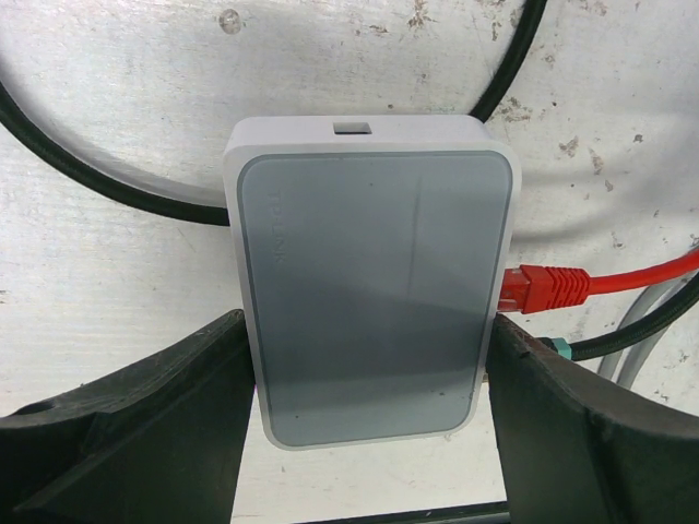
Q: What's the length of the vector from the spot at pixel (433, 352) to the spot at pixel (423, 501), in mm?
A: 175
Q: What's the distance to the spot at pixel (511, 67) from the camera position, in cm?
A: 17
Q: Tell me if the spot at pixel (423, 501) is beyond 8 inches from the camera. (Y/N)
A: Y.
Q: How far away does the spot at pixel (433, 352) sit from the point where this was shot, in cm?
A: 14
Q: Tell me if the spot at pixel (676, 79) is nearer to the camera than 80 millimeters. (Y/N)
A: N.
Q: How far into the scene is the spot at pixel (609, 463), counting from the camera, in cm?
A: 6
